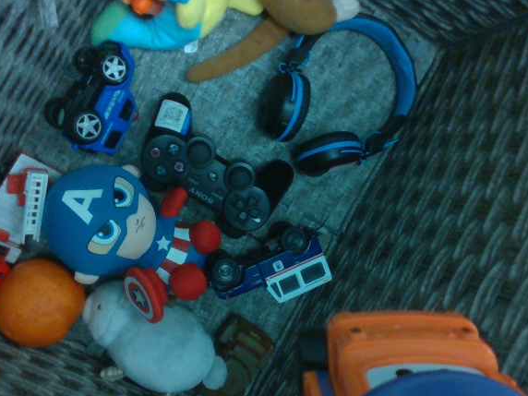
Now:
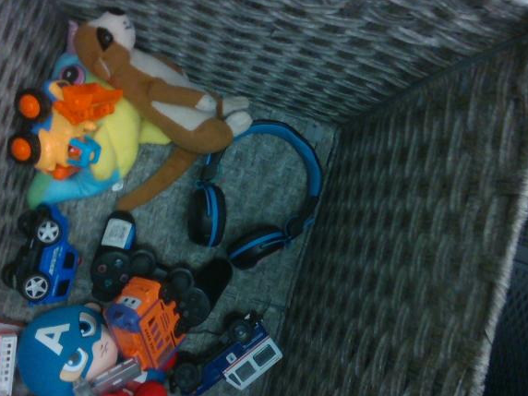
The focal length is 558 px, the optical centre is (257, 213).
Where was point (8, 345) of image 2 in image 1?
[38, 184]
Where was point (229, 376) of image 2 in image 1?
[271, 284]
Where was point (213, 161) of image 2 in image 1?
[305, 45]
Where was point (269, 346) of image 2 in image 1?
[320, 264]
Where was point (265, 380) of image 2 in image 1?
[298, 303]
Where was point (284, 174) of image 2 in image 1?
[371, 86]
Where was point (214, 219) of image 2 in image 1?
[297, 107]
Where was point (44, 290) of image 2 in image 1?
[96, 133]
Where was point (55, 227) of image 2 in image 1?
[122, 66]
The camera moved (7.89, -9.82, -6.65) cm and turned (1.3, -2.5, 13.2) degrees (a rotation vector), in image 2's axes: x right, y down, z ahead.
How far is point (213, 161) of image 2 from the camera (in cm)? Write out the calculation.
Match in image 1: (305, 45)
Lens distortion: small
Corrected for the turn = (305, 45) rotated by (-1.3, 2.5, -13.2) degrees = (291, 49)
Shift in y = 49 - 161 = -112 px
Pixels from centre = 49 - 213 = -164 px
Depth = (focal length * move down - pixels from centre * move ahead) / shift = (558 * (-9.82) - (-164) * (-6.65)) / (-112) = (-5479.56 - 1090.6) / (-112) = -6570.16 / (-112) = 58.7 cm
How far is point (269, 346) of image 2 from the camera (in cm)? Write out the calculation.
Match in image 1: (320, 264)
Lens distortion: small
Corrected for the turn = (320, 264) rotated by (-1.3, 2.5, -13.2) degrees = (356, 258)
Shift in y = 258 - 346 = -88 px
Pixels from centre = 258 - 213 = 45 px
Depth = (focal length * move down - pixels from centre * move ahead) / shift = (558 * (-9.82) - 45 * (-6.65)) / (-88) = (-5479.56 - (-299.25)) / (-88) = -5180.31 / (-88) = 58.9 cm
